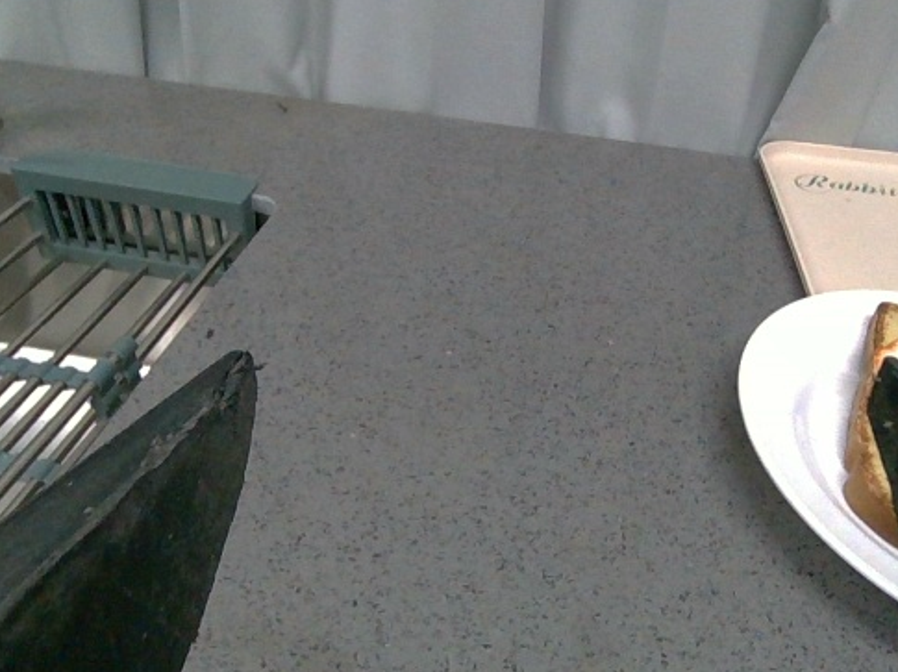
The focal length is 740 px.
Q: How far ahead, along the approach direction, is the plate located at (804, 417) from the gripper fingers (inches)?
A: 8
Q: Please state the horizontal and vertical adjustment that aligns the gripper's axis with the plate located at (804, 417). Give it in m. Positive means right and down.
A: [+0.16, +0.21]
